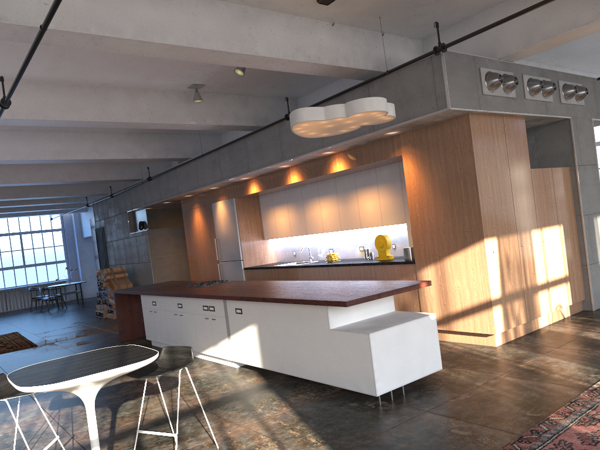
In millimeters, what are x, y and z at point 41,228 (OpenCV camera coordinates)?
(-11366, -306, 21047)

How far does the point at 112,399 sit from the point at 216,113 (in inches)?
180

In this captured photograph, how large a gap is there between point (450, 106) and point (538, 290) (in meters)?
2.68

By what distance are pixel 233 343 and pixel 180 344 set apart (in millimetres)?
1681

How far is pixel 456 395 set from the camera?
4582mm

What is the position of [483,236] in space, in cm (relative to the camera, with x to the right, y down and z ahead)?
(184, 0, 593)

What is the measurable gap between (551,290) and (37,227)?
20.3 metres

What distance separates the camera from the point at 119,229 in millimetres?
14440

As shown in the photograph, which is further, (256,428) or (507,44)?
(507,44)

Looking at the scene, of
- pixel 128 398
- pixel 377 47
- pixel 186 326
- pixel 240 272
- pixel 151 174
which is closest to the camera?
pixel 128 398

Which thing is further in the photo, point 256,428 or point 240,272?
point 240,272

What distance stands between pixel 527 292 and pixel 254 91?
202 inches

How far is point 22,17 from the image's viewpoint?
402cm

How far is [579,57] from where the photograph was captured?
29.0ft

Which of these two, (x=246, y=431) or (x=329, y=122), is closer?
(x=246, y=431)

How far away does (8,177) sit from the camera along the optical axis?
37.6ft

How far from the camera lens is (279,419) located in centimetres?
454

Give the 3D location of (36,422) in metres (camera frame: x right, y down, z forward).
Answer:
(-2.94, 1.92, 5.34)

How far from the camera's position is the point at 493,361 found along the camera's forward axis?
5.48 meters

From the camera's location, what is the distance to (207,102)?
8180 millimetres

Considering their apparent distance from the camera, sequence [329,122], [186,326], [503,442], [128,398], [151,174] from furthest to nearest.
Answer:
[151,174] → [186,326] → [128,398] → [329,122] → [503,442]

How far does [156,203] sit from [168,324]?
4.88m

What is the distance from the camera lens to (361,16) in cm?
594
